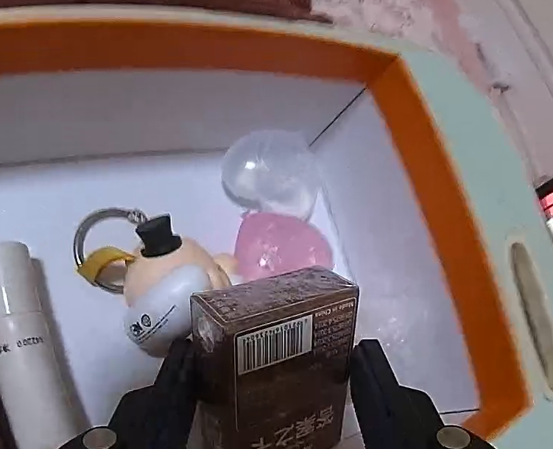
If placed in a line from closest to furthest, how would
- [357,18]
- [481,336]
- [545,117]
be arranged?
[481,336] < [357,18] < [545,117]

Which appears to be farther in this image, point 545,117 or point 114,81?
point 545,117

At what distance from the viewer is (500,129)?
0.979 feet

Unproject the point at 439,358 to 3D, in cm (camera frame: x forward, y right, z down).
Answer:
(13.9, 5.4, 4.4)

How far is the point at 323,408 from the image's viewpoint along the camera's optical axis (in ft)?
0.386

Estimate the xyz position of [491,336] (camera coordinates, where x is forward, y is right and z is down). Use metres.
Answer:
(0.123, 0.065, 0.033)

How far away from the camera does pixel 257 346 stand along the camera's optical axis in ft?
0.332

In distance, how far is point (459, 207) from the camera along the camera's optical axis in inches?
5.32

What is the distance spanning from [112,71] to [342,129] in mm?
95

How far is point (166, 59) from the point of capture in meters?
0.122

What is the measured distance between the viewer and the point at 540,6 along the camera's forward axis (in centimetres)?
63.3

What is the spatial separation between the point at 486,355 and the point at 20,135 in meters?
0.162

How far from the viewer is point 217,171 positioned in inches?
6.91

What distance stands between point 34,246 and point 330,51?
0.382 ft

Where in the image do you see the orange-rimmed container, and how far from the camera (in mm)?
[444, 157], 139 mm

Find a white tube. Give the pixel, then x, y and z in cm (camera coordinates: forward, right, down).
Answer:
(28, 342), at (10.7, -6.8, 3.2)

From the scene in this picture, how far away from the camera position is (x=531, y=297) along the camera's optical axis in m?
0.245

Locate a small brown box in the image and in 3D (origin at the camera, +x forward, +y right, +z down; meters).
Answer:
(278, 372), at (0.106, 0.001, 0.036)

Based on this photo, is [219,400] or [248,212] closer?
[219,400]
